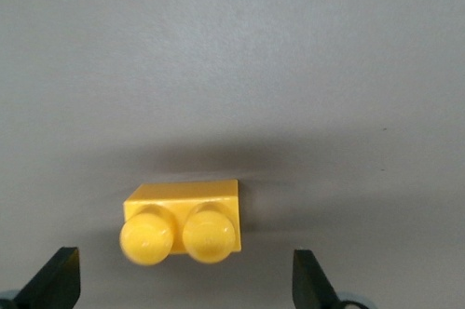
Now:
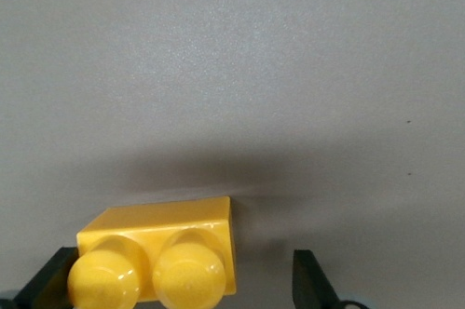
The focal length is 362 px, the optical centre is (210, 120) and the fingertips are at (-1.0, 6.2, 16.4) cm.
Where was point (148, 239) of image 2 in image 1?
[178, 208]
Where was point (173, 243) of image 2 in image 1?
[197, 211]
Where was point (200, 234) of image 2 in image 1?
[217, 205]
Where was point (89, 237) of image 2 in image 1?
[134, 205]
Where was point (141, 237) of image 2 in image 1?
[172, 206]
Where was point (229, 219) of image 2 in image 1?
[238, 195]
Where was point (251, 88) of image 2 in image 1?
[263, 94]
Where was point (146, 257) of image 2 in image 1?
[177, 221]
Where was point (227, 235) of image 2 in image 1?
[237, 207]
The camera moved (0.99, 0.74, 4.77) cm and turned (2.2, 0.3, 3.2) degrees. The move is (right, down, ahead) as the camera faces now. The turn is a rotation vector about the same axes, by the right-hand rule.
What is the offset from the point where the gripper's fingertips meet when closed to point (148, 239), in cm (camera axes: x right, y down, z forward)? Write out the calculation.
Match in image 1: (178, 208)
Lens distortion: small
With the camera's turn undone = (178, 208) rotated by (-2.2, -0.3, -3.2) degrees = (181, 225)
Shift in x = 181 − 148 = 33 px
Pixels from centre = 181 − 210 = -29 px
Depth = (focal length × move right − pixels from centre × move ahead) / shift = (362 × 0.99 − (-29) × 4.77) / 33 = (358.38 − (-138.33)) / 33 = 496.71 / 33 = 15.1 cm
Right of the camera = (x − centre x) × depth / focal length = (148 − 210) × 15.1 / 362 = -2.6 cm
Down from the camera = (y − centre y) × depth / focal length = (239 − 120) × 15.1 / 362 = 5.0 cm
From the fingertips = (right, down, depth) − fingertips = (-2.6, 5.0, 15.1) − (-1.0, 6.2, 16.4) = (-1.6, -1.2, -1.3) cm
Between the fingers? maybe
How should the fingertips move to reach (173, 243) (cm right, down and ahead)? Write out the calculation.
Match in image 1: (197, 211)
Lens distortion: small
With the camera's turn undone = (197, 211) rotated by (-2.2, -0.3, -3.2) degrees = (201, 227)
Shift in x = 201 − 173 = 28 px
Pixels from centre = 201 − 210 = -9 px
Depth = (focal length × move right − pixels from centre × move ahead) / shift = (362 × 0.99 − (-9) × 4.77) / 28 = (358.38 − (-42.93)) / 28 = 401.31 / 28 = 14.3 cm
Right of the camera = (x − centre x) × depth / focal length = (173 − 210) × 14.3 / 362 = -1.5 cm
Down from the camera = (y − centre y) × depth / focal length = (243 − 120) × 14.3 / 362 = 4.9 cm
From the fingertips = (right, down, depth) − fingertips = (-1.5, 4.9, 14.3) − (-1.0, 6.2, 16.4) = (-0.5, -1.3, -2.1) cm
Between the fingers? maybe
